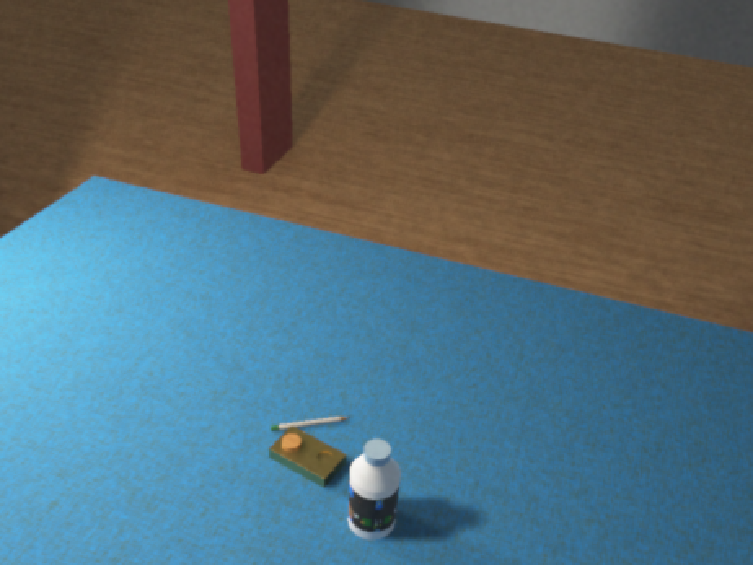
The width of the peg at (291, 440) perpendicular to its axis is 0.025 metres.
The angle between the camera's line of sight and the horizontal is 35 degrees.
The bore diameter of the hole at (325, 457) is 0.021 metres.
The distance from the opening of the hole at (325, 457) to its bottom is 0.004 metres.
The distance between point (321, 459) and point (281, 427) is 0.088 metres.
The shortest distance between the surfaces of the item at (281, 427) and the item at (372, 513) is 0.139 metres.
